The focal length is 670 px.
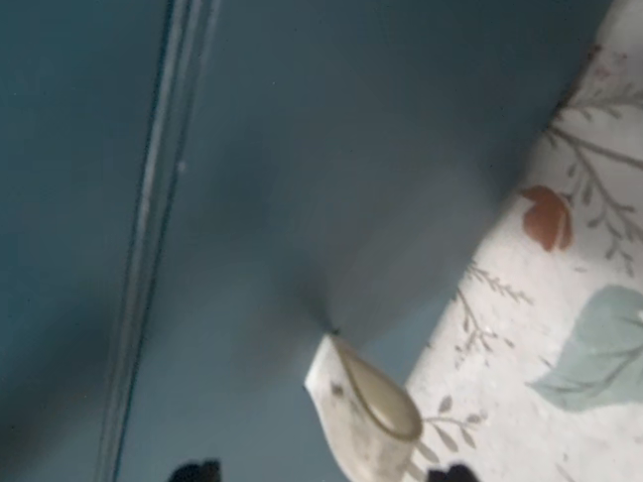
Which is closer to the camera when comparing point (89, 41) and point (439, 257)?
point (89, 41)

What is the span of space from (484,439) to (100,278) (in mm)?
105

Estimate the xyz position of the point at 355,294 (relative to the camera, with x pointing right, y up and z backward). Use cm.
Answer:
(0.6, -0.7, -11.6)

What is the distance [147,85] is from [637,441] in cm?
10.5

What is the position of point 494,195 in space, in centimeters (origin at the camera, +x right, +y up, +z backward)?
(3.2, 0.9, -12.4)

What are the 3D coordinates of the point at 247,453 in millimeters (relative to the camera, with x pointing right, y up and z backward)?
(-14, -36, -133)

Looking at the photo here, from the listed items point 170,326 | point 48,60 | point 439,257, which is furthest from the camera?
point 439,257

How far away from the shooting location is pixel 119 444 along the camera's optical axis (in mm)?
101

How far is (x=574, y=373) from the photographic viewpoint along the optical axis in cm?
13.0

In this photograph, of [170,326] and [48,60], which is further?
[170,326]

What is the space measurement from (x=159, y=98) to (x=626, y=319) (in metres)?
0.091

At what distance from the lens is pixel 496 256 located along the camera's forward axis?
137mm

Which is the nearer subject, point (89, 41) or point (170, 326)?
point (89, 41)

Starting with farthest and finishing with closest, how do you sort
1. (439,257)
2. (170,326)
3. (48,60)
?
(439,257) → (170,326) → (48,60)

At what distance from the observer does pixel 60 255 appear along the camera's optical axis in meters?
0.069

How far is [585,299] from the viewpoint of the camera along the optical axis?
4.85 inches

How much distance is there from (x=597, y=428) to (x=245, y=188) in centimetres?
8.6

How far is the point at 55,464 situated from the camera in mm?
94

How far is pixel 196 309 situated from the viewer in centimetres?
9.0

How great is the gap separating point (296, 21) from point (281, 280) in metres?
0.042

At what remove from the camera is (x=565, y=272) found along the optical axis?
4.93 inches

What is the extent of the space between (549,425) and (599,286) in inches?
1.24

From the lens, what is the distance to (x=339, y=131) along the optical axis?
0.081 meters
